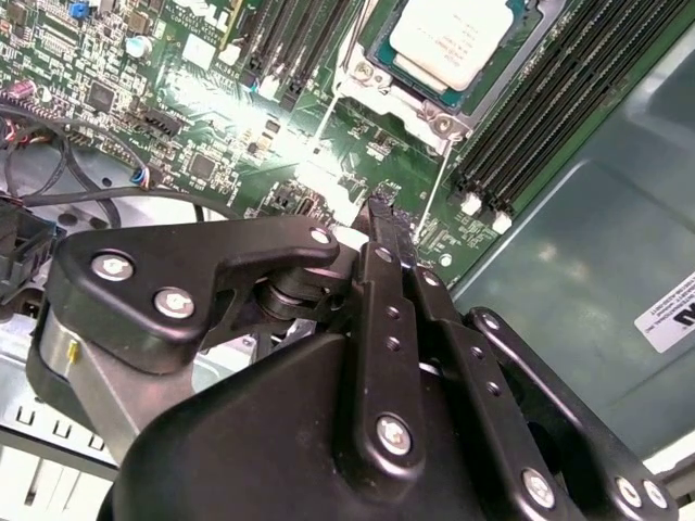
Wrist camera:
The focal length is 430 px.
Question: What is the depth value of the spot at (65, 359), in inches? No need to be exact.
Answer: 3 inches

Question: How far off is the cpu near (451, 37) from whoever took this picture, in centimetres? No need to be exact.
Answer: 19 centimetres

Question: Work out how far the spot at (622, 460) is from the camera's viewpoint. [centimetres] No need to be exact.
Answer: 9 centimetres

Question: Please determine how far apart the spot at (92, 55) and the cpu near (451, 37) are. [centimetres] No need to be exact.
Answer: 17 centimetres

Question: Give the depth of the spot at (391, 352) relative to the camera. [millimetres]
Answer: 81 millimetres

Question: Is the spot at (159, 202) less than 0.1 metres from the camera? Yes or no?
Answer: no

